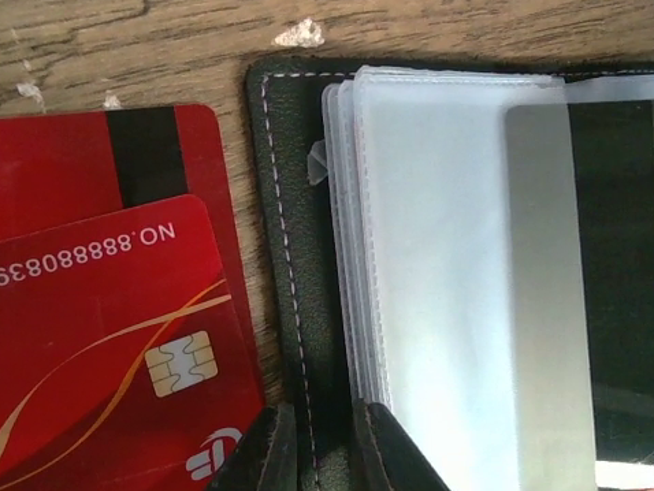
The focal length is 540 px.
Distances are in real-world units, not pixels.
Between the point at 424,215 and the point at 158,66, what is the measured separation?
54 millimetres

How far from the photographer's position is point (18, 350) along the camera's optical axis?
7.8 centimetres

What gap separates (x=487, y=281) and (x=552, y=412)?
0.034 meters

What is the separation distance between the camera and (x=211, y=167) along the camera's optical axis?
0.092 metres

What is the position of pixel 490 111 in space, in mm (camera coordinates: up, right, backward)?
(27, 32, -106)

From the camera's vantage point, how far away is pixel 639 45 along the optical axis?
14.7 centimetres

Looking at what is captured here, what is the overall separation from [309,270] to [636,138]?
7.9 centimetres

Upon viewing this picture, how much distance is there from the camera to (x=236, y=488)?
6.4 cm

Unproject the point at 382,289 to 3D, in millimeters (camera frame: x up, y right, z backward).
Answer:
(-8, 10, -97)

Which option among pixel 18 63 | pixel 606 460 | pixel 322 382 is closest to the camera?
pixel 18 63

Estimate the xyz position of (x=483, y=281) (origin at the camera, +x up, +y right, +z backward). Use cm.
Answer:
(-0.7, 3.1, -10.8)

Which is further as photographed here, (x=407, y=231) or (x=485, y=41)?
(x=485, y=41)

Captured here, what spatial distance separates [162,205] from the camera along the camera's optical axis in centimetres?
8.8

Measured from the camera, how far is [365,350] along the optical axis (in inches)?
3.85

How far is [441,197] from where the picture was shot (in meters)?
0.102

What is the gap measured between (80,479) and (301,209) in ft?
0.186

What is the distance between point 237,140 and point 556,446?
93 mm

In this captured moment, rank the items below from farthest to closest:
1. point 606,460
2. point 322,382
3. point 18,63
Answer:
1. point 606,460
2. point 322,382
3. point 18,63

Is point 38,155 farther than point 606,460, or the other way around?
point 606,460

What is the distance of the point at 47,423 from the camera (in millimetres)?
80

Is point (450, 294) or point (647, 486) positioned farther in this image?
point (647, 486)

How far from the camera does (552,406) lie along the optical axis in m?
0.115

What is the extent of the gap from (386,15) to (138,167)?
2.33 inches
